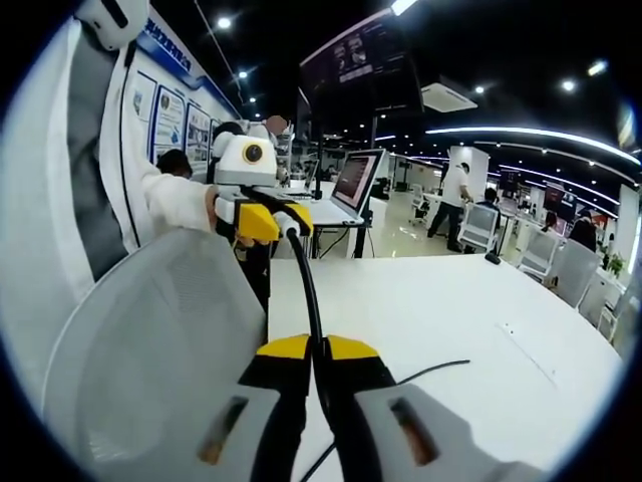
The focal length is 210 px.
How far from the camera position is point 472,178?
4778mm

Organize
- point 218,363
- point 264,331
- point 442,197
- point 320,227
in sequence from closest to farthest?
point 218,363
point 264,331
point 320,227
point 442,197

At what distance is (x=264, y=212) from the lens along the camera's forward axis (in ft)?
0.521

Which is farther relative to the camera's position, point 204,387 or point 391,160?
point 391,160

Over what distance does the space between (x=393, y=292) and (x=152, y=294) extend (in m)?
0.552

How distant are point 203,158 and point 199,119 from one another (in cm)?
56.4

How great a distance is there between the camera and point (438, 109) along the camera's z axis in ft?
9.113

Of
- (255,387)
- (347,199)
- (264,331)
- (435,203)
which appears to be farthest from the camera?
(435,203)

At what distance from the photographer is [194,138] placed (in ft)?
6.769

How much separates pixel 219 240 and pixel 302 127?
1.356 meters

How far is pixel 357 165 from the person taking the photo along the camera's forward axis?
764 mm

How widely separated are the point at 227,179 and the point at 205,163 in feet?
9.882

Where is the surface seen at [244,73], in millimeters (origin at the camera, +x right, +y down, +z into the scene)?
(-1282, -2810, 2519)

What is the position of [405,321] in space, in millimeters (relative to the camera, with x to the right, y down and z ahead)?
(197, 185, 440)

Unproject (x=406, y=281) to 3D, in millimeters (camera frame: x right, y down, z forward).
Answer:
(267, 123, 615)

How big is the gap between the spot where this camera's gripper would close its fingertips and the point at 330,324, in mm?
321

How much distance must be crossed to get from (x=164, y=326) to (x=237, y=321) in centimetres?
16.1

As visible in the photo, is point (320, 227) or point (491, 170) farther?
point (491, 170)

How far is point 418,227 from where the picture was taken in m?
4.329

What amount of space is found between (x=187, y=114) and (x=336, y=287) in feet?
8.273

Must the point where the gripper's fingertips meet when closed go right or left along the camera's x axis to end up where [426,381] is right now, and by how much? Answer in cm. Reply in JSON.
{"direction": "right", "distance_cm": 18.1}

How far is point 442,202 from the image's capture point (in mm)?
3271

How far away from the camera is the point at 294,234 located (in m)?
0.154

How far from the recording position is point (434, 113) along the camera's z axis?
142.49 inches

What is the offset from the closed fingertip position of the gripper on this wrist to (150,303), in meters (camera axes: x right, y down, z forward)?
(-0.190, 0.005, 0.043)

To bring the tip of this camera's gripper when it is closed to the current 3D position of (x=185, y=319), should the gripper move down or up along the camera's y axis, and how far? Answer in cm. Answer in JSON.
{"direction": "down", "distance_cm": 3.6}
